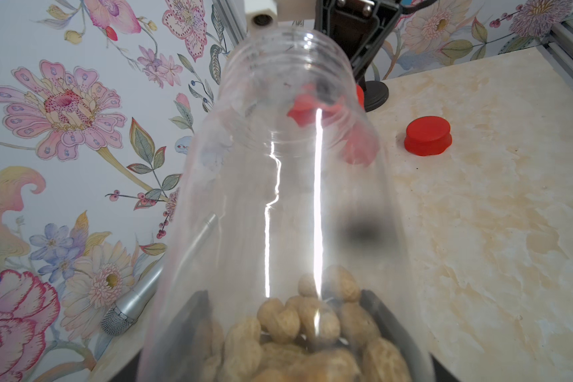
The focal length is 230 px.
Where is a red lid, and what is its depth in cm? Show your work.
Location: (429, 139)
Edge pixels: (425, 116), (429, 155)
Size in pixels = sqrt((429 - 425)**2 + (155 - 116)**2) = 39 px
Actual size ~ 6.9 cm
Depth = focal length * actual size / size in pixels = 230 * 6.9 / 39 = 40.7 cm
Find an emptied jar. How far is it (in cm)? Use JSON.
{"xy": [284, 299], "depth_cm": 4.8}
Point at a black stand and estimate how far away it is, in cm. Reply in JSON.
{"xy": [375, 90], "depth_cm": 54.9}
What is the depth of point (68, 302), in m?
0.342
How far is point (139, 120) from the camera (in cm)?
44.5
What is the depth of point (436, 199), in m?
0.334
